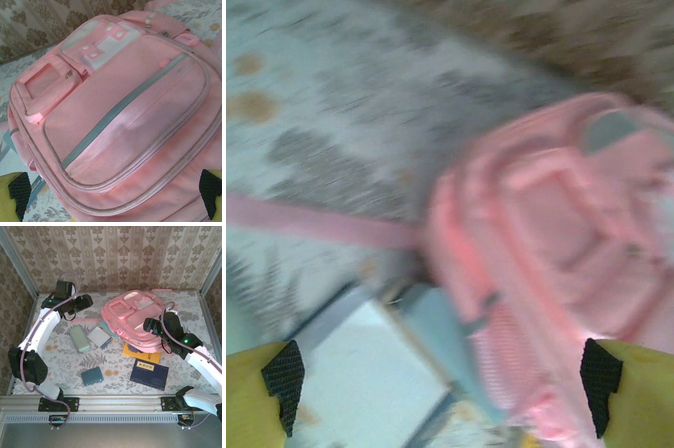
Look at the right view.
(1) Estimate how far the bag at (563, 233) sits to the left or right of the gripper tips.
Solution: Right by 10.3 cm
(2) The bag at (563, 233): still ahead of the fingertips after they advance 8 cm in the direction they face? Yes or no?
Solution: Yes
